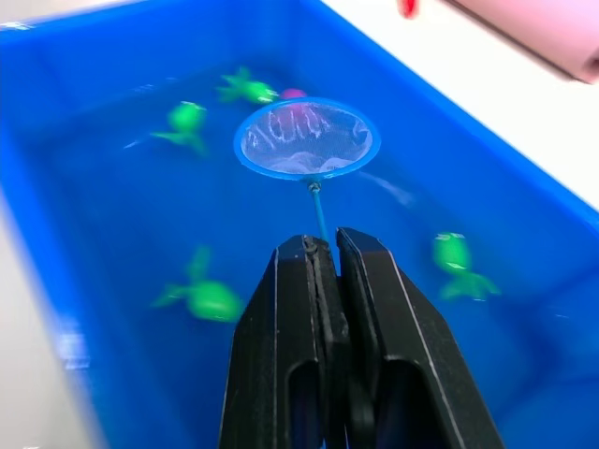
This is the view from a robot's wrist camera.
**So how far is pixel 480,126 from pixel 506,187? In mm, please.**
That's roughly 33 mm.

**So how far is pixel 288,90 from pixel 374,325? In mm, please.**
That's roughly 223 mm.

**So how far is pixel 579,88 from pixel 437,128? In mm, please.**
That's roughly 258 mm.

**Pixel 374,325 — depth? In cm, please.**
About 6.1 cm.

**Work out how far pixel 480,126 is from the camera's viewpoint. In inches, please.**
Around 7.1 in.

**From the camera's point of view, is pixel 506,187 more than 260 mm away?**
Nope.

